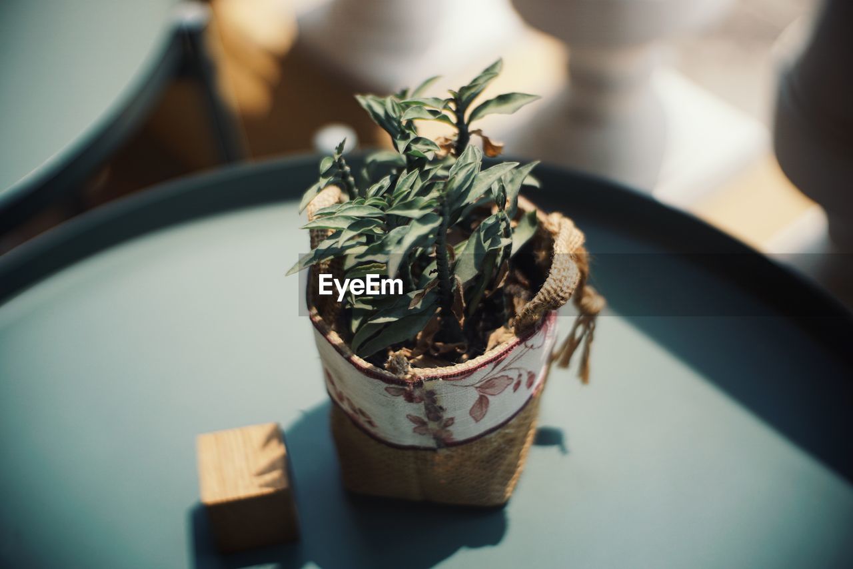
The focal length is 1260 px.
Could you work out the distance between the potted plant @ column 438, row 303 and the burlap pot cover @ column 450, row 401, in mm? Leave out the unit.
49
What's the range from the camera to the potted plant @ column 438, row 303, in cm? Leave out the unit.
61
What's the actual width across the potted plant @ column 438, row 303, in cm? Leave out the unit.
14
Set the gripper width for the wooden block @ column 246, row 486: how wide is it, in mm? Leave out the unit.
45
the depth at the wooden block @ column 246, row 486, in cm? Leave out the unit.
63
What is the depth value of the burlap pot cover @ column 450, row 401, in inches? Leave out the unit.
23
